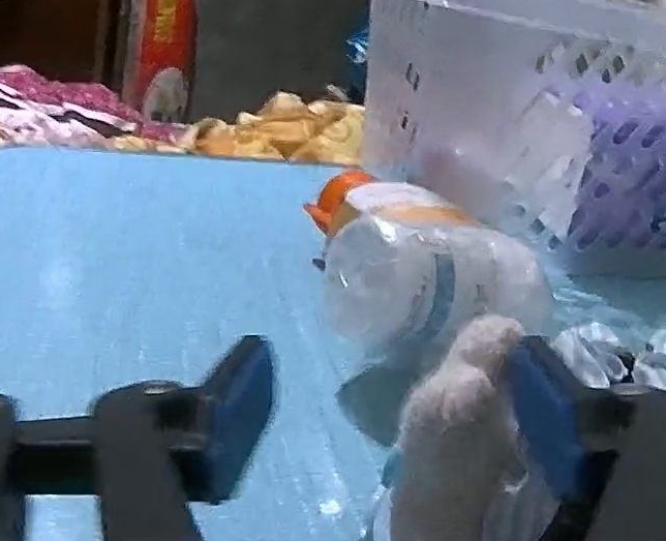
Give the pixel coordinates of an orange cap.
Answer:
[340, 187]

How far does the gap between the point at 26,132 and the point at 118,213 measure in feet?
2.86

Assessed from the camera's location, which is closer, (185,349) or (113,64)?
(185,349)

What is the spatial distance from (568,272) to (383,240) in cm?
15.9

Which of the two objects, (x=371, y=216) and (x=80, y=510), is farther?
(x=371, y=216)

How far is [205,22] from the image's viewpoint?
103.07 inches

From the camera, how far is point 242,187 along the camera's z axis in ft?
1.30

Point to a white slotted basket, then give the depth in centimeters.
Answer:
(599, 107), 30.8 centimeters

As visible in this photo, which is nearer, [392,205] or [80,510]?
[80,510]

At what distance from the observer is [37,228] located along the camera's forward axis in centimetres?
31.6

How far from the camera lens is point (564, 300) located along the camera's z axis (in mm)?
329

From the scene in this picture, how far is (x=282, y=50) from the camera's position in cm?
272.5

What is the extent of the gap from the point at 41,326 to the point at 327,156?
973mm

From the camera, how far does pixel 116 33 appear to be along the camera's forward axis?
2.44 meters

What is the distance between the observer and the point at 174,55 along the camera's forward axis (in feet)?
8.33

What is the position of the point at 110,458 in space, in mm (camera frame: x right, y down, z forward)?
(-27, 24, 91)

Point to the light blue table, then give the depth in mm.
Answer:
(102, 262), 298 mm

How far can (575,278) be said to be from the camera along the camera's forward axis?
1.154 ft

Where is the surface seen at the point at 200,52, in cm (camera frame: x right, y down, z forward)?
(-48.4, -77.1, 266.0)

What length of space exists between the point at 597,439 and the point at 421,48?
0.25m
